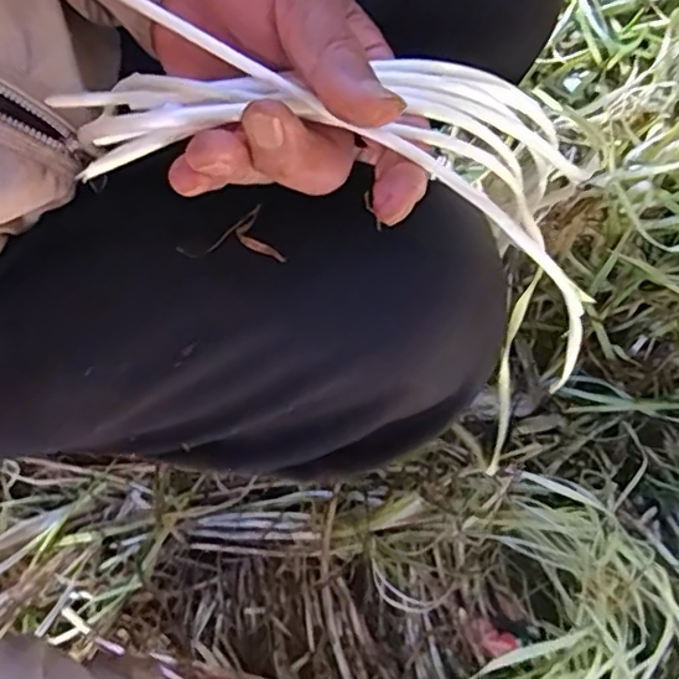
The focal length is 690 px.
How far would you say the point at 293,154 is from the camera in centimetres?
25.1

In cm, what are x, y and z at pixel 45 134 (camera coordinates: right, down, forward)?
(-12.5, -8.8, 29.4)

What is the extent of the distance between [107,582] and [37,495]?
11.5 cm

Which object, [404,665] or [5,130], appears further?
[404,665]

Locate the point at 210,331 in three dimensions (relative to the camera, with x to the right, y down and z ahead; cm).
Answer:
(-5.6, -0.4, 30.6)

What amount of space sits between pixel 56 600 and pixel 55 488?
0.10m

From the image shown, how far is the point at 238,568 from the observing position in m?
0.66

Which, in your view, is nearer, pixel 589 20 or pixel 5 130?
pixel 5 130

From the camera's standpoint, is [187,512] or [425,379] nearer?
[425,379]

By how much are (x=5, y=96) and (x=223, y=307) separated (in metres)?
0.12

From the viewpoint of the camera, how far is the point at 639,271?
61.3 cm

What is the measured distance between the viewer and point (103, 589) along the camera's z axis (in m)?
0.69

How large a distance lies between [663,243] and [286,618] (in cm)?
45.9

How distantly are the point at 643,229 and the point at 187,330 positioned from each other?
42.0 centimetres

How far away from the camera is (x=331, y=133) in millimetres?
270

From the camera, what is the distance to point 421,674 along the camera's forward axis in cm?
60.1

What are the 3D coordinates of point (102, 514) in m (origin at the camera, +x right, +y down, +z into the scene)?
(-0.236, 0.173, 0.719)

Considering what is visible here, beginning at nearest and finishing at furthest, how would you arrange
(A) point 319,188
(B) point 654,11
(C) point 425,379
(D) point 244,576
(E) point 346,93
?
(E) point 346,93 → (A) point 319,188 → (C) point 425,379 → (B) point 654,11 → (D) point 244,576

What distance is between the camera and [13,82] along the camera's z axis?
0.923ft

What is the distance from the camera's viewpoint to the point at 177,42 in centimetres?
28.0

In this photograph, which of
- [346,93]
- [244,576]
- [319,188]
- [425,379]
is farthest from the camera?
[244,576]

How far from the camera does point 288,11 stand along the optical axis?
0.25m

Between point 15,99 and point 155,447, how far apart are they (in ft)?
0.56
